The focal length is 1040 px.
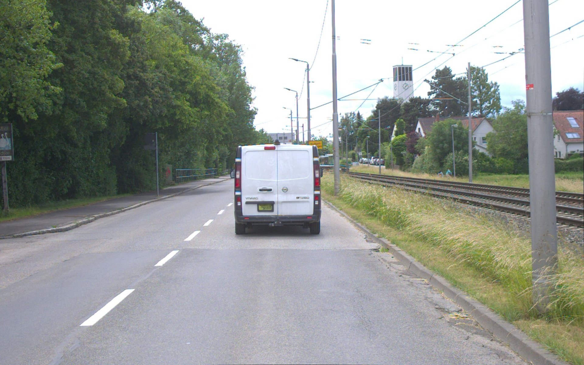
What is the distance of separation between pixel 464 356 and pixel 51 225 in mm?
20701

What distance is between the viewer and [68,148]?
4231cm

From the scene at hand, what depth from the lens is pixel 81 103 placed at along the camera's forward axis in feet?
119

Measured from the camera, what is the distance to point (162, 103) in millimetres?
49713

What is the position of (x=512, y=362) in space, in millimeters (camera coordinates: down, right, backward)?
(1440, 1758, -8222)

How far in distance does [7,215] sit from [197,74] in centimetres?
2942

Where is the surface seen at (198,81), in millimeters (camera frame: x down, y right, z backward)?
(-5586, -5282, -59924)

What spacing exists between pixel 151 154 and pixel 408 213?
145 feet

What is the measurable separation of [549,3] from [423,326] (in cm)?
322

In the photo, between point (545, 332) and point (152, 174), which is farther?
point (152, 174)

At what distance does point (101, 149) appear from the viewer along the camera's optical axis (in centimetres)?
4799

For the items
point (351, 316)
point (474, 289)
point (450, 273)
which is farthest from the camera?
point (450, 273)

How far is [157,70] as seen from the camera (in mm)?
49921

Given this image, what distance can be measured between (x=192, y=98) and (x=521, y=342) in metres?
50.1

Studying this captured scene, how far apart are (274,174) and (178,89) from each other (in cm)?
3066

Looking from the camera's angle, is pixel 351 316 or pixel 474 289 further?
pixel 474 289

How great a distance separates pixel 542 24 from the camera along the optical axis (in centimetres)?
929

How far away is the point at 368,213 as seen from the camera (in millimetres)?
28951

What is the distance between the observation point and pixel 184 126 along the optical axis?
60346 mm

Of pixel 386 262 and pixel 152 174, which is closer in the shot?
pixel 386 262

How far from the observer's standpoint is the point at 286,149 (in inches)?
839

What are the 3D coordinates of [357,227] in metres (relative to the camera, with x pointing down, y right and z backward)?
(1.17, 1.61, -24.96)

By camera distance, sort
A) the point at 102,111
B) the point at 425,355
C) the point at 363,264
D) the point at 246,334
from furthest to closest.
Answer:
the point at 102,111 → the point at 363,264 → the point at 246,334 → the point at 425,355
